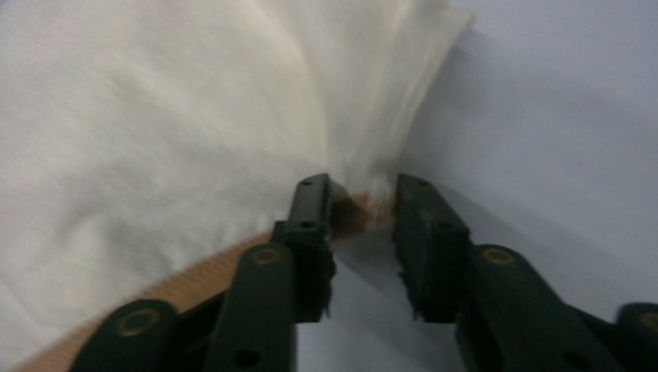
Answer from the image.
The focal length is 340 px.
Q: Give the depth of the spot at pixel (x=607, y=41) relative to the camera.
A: 115 millimetres
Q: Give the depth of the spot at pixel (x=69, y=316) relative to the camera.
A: 110 millimetres
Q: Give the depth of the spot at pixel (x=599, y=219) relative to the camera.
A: 102 millimetres
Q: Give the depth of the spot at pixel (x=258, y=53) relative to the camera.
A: 121 millimetres
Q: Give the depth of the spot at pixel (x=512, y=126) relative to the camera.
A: 112 millimetres
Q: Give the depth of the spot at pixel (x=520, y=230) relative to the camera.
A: 104 millimetres
